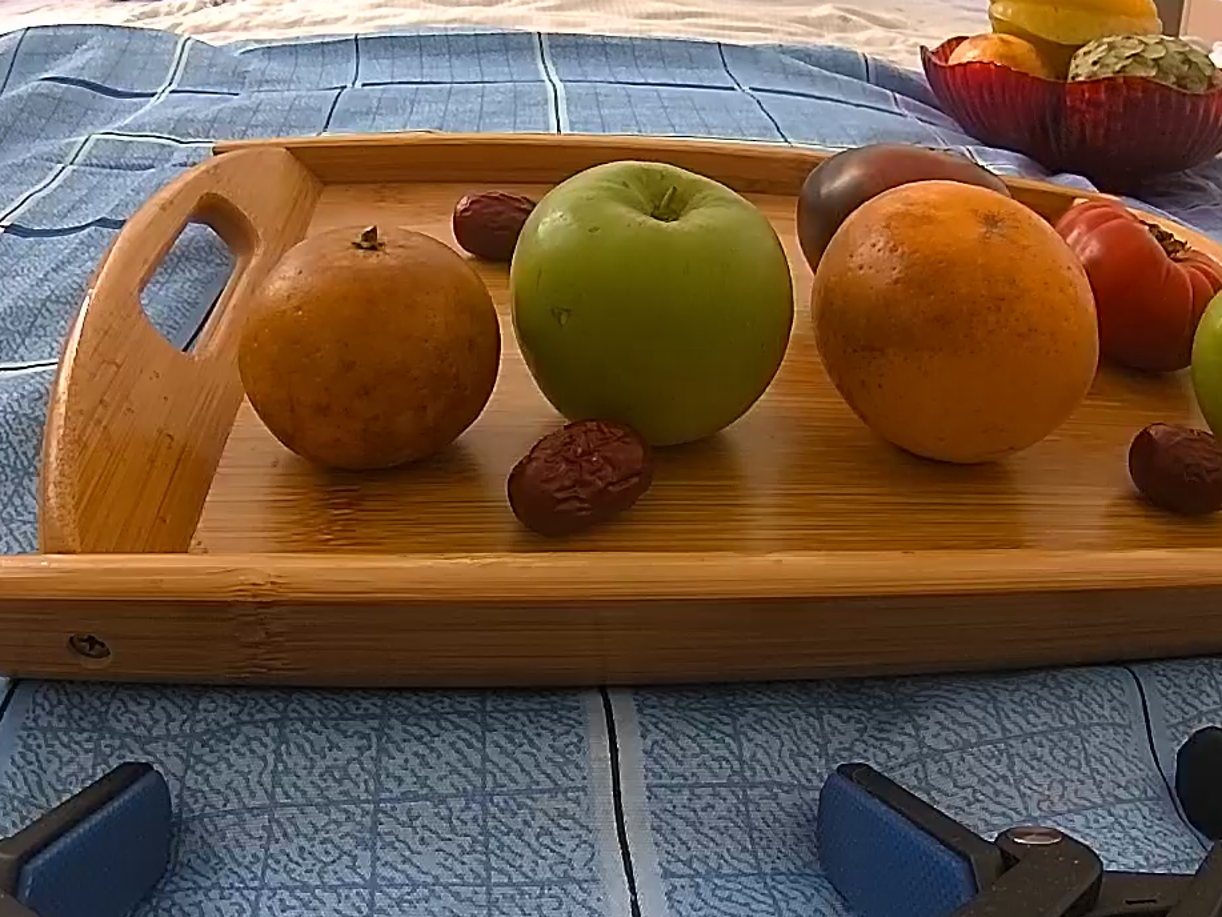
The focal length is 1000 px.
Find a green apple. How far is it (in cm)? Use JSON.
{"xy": [649, 279], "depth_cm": 18.7}
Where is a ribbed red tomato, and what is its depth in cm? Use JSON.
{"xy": [1153, 285], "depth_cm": 24.4}
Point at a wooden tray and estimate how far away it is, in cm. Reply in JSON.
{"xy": [768, 508], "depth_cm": 20.5}
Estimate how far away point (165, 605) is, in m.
0.16
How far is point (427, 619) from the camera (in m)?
0.16
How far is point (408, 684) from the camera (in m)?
0.17
